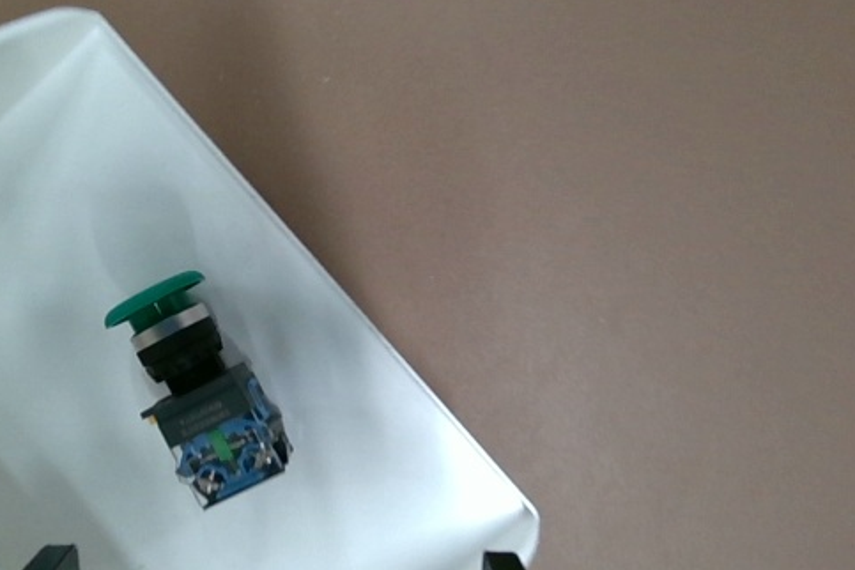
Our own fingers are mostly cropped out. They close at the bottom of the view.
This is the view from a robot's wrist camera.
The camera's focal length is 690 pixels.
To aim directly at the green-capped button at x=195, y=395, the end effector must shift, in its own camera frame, up.
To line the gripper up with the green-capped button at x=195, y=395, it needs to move 35 mm left.
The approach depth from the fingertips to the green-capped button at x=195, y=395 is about 76 mm.
